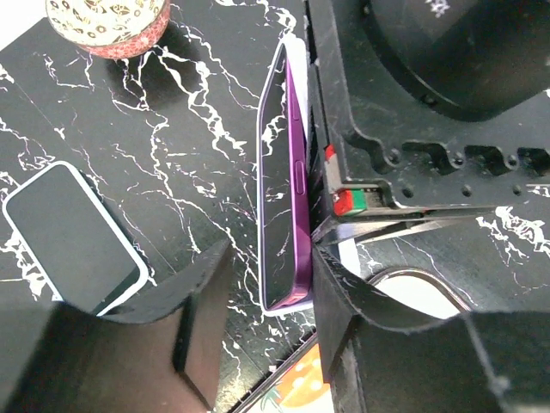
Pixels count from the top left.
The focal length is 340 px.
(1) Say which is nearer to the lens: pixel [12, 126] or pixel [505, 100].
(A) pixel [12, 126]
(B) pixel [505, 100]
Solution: (B) pixel [505, 100]
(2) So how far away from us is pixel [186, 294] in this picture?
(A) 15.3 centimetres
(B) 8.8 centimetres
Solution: (B) 8.8 centimetres
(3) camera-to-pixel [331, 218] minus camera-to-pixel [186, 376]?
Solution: 3.0 centimetres
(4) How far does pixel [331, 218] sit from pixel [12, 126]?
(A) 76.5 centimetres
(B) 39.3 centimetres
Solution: (B) 39.3 centimetres
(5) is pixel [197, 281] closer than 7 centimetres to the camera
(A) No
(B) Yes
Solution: (A) No
